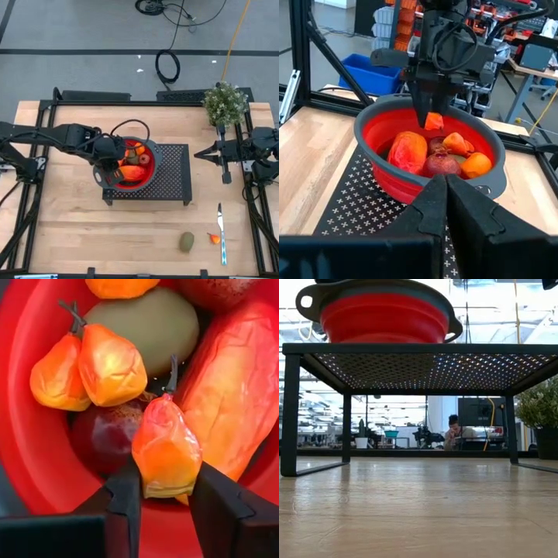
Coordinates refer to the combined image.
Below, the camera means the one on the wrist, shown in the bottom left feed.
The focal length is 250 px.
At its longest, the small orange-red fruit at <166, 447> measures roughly 3.6 centimeters.
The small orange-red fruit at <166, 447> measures 2.4 centimeters across.
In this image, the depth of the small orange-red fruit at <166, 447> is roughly 8.9 centimeters.
